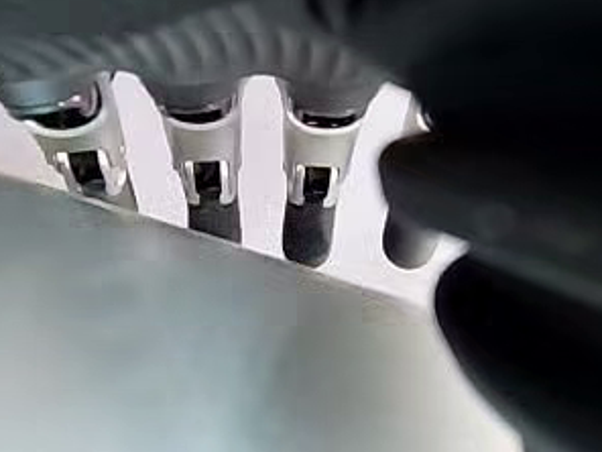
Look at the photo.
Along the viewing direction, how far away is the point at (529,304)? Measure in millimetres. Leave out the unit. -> 81
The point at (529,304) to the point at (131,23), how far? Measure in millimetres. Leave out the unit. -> 68
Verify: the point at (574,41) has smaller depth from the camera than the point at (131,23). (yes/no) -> yes
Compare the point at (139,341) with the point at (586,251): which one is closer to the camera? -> point at (586,251)
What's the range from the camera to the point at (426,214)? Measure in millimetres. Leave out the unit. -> 84
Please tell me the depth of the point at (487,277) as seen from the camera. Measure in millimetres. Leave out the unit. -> 87
